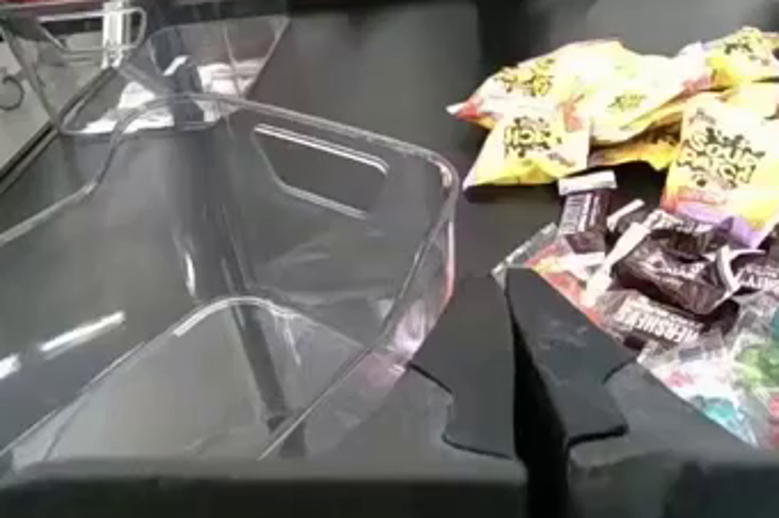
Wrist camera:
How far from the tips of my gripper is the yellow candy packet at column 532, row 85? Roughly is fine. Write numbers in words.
fifteen inches
